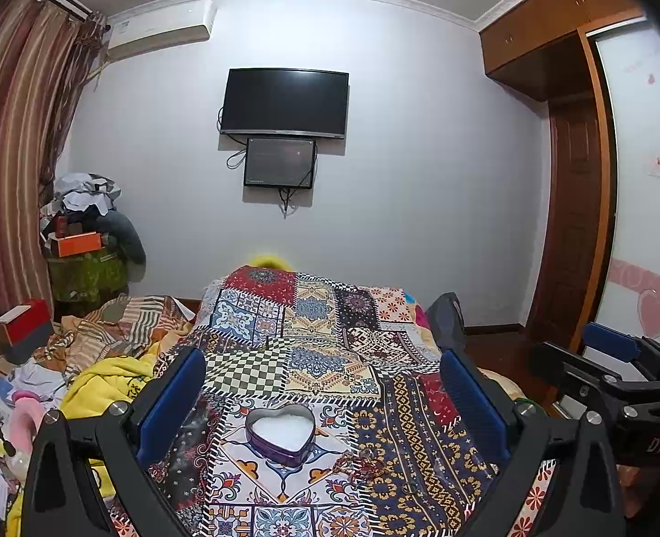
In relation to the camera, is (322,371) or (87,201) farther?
(87,201)

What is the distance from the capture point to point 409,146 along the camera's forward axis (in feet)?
5.095

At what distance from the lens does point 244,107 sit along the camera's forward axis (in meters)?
1.340

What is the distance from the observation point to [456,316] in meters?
1.614

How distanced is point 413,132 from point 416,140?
56 mm

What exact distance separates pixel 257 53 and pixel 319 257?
54.00 inches

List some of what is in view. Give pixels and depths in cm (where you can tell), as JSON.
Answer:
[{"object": "wardrobe", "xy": [594, 204]}, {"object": "red box", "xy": [26, 322]}, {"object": "patchwork cloth", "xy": [312, 341]}, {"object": "purple heart-shaped tin", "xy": [281, 434], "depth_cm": 32.6}]

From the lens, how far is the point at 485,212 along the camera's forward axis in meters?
1.703

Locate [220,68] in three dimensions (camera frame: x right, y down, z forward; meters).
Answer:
(-0.672, -1.245, 1.309)

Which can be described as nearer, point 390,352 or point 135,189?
point 390,352

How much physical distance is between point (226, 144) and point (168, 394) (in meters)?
1.663

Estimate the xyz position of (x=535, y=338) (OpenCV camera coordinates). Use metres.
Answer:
(1.633, 0.549, 1.727)

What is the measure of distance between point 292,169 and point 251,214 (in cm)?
35.2

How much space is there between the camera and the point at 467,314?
6.230 feet

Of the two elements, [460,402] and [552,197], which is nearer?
[460,402]

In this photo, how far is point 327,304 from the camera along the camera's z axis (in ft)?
2.991

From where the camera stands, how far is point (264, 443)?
11.75 inches

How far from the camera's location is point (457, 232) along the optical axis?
171.8 cm
